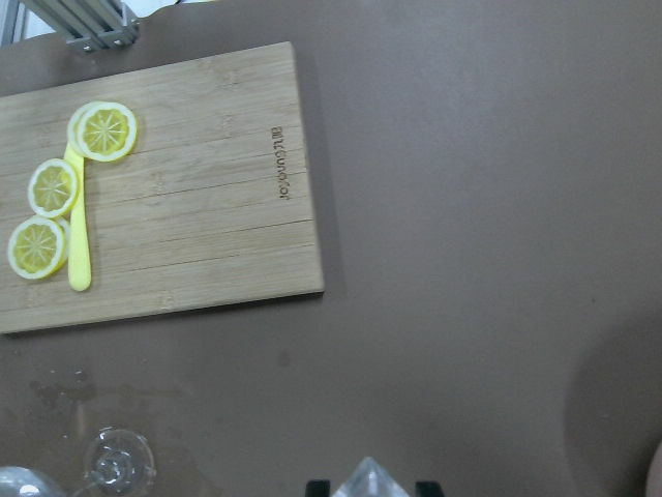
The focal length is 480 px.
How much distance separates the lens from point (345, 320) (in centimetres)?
42.8

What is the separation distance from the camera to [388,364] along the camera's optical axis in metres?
0.418

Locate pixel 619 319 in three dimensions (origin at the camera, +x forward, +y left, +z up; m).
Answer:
(0.398, -0.239, -0.060)

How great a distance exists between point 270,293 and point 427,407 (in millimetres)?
167

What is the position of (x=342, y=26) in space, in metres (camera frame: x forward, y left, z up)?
(0.468, -0.010, 0.216)

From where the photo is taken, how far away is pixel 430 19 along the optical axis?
45.7 cm

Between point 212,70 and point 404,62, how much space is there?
184 mm

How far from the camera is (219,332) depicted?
0.441 metres

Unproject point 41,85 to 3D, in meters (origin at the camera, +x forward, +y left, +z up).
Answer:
(0.498, 0.303, 0.169)

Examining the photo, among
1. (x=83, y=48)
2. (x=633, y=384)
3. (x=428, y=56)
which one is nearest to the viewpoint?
(x=633, y=384)

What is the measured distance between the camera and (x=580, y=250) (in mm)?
410

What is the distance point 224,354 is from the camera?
43.7cm

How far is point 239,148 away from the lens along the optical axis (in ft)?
1.462

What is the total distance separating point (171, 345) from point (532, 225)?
0.344m

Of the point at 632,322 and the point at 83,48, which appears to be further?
the point at 83,48

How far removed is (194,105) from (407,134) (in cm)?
20.4

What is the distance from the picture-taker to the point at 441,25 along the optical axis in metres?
0.455

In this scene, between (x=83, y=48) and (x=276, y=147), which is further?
(x=83, y=48)

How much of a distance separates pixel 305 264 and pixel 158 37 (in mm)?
282

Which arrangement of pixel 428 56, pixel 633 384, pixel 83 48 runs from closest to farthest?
pixel 633 384
pixel 428 56
pixel 83 48

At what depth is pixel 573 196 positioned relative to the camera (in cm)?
41.7

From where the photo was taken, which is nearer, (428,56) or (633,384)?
(633,384)

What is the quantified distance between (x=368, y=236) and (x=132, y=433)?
0.922ft
